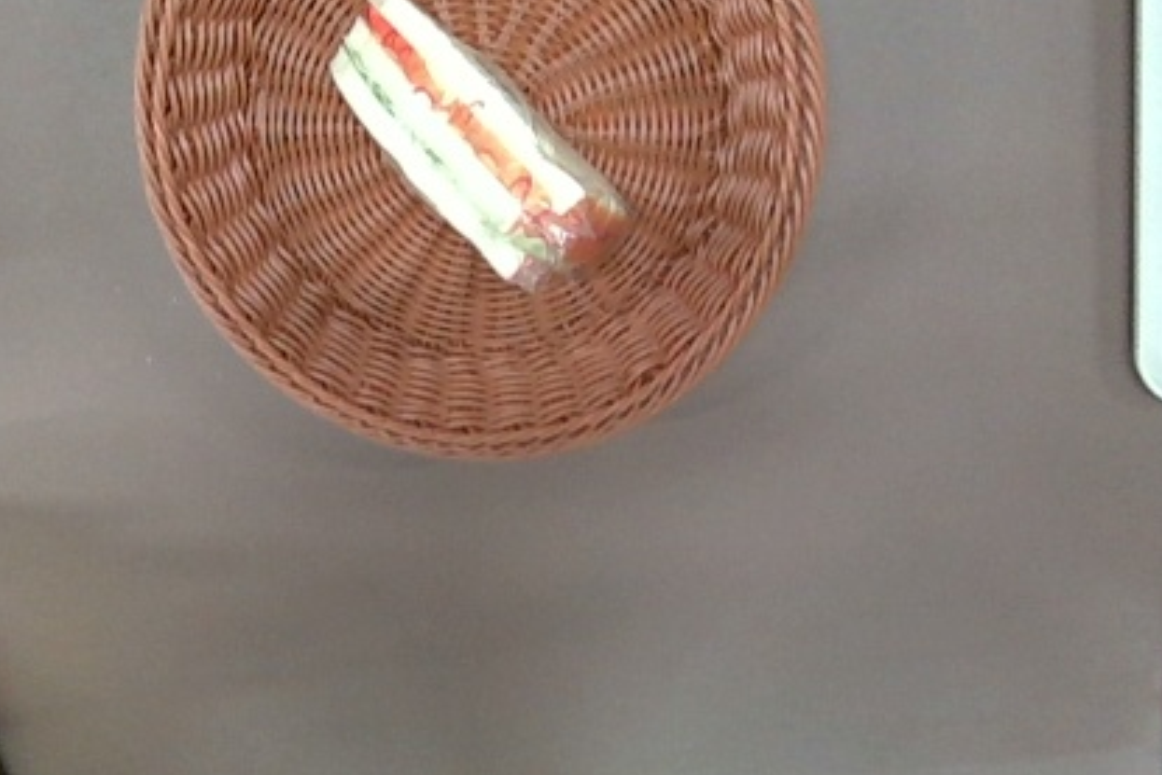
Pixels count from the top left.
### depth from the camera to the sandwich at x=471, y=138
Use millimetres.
422

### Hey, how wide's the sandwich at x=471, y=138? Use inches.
2.1

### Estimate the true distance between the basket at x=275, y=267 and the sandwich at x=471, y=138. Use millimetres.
145

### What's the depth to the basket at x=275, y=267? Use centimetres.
52.2

